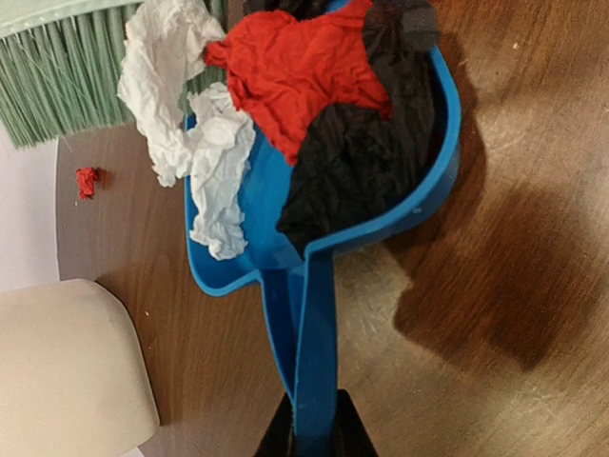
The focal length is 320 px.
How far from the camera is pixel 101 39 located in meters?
0.093

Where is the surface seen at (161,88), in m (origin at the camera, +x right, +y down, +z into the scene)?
(-0.052, -0.052, 0.095)

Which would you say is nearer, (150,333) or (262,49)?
(262,49)

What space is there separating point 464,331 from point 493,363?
0.054 ft

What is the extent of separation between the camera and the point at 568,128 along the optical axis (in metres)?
0.072

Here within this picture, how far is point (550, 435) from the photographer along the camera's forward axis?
83 mm

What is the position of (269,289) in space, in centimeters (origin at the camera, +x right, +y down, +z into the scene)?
(-1.3, 1.5, 9.3)

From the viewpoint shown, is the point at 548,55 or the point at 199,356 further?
the point at 199,356

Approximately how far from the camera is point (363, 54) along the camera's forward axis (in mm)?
80

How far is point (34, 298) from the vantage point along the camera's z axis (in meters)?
0.223

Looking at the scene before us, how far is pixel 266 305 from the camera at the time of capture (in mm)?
89

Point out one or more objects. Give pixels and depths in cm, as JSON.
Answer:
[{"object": "blue dustpan", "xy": [238, 205], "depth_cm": 12.6}]

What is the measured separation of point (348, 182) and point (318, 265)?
0.023 metres

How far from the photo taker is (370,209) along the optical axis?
8.3 centimetres

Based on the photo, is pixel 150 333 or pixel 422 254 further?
pixel 150 333

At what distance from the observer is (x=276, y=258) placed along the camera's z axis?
120mm

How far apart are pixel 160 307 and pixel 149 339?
0.054 meters

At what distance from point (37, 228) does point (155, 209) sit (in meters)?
0.503
